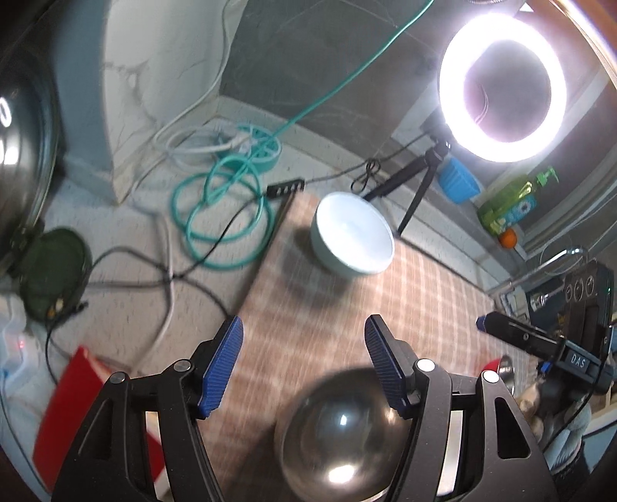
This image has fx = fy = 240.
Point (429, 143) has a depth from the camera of 0.49m.
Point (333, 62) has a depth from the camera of 0.31m.
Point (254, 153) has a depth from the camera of 0.34m.
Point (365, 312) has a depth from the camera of 0.29m.
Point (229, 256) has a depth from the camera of 0.29m.
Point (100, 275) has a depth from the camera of 0.20m.
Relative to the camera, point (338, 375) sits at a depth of 0.17m.
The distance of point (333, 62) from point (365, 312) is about 0.41m.
